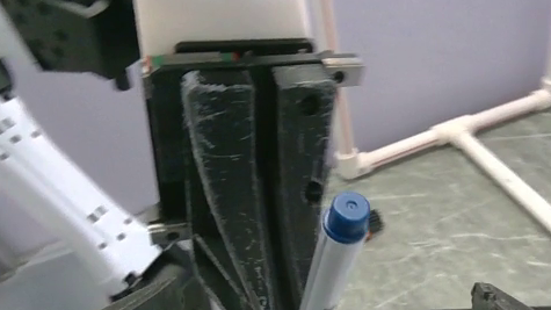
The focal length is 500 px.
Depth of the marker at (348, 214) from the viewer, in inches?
4.5
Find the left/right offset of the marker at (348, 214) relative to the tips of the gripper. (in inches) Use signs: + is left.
-0.3
